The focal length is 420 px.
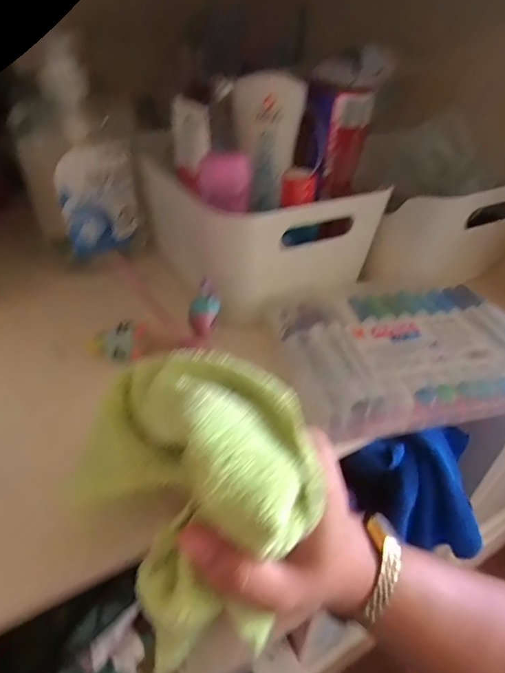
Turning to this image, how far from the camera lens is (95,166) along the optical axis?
353 millimetres

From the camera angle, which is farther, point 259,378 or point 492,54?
point 492,54

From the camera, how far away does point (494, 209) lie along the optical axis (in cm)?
36.0

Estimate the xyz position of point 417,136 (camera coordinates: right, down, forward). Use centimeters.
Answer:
(13.3, -16.0, 33.2)

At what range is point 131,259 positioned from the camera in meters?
0.440

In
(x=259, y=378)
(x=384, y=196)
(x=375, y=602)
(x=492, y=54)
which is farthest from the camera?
(x=492, y=54)

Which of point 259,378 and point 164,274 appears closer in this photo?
point 259,378

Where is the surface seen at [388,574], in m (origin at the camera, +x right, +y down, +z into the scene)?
(0.073, 0.128, 0.225)

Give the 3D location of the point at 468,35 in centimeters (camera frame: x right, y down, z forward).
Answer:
(22.7, -31.6, 43.4)

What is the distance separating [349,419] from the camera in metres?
0.262

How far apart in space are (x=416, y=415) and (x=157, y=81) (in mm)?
576

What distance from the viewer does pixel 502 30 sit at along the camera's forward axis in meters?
0.384

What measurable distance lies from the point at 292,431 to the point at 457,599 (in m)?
0.190

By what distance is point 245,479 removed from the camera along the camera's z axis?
14.0 cm

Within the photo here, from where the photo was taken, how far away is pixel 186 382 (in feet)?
0.578

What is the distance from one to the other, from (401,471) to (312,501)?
0.998 ft

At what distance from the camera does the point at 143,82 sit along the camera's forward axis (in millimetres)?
598

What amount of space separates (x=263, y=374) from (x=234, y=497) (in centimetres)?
6.1

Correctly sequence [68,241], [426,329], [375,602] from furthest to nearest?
[68,241] > [426,329] > [375,602]

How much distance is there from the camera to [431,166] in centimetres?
34.7

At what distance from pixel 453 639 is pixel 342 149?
1.160 ft

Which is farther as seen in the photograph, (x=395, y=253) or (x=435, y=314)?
(x=395, y=253)

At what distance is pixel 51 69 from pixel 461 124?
32.0 centimetres
